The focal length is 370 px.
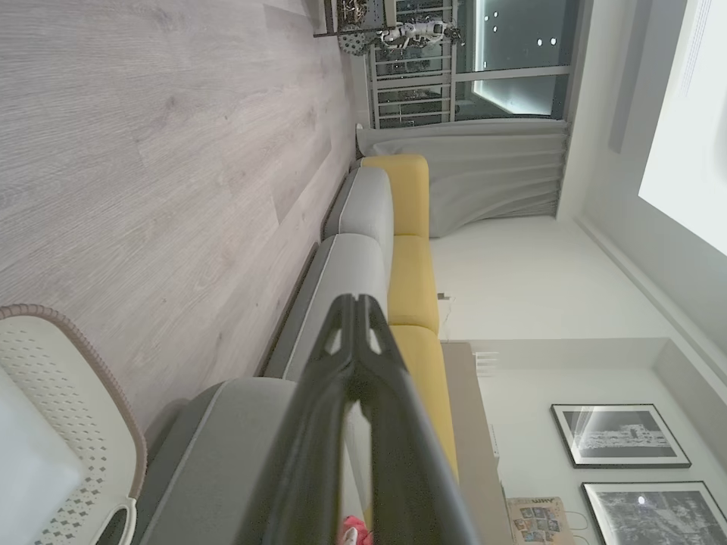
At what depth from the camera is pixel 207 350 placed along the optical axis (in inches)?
35.16

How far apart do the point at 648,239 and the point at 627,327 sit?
918 mm

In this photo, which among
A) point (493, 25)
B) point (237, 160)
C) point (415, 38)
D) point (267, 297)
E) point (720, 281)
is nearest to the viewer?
point (237, 160)

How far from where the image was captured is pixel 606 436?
6.940 ft

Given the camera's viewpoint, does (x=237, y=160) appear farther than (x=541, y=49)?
No

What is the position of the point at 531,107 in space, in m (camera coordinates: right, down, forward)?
(1.647, -1.624, 3.545)

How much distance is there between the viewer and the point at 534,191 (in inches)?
143.26

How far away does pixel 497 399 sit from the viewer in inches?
93.18

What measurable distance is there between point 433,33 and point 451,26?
15.4cm

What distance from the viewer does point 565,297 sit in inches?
109.25

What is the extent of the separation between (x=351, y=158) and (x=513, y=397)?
7.254 feet

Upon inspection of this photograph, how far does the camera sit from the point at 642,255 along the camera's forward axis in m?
2.955

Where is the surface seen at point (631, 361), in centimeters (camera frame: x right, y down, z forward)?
(181.9, 60.7, 249.1)

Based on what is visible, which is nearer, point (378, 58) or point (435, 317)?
point (435, 317)

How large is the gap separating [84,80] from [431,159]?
323.4cm

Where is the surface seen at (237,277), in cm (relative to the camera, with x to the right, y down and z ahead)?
(-35.9, 1.3, 105.8)

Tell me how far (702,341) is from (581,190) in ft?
6.081

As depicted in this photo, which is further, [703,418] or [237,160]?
[703,418]

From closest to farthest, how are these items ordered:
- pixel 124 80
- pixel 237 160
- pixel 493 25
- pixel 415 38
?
1. pixel 124 80
2. pixel 237 160
3. pixel 415 38
4. pixel 493 25

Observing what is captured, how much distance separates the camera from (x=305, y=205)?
1753 mm

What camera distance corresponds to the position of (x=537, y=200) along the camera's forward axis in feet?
12.089

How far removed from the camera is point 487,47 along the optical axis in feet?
10.844

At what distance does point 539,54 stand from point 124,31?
373.5 cm
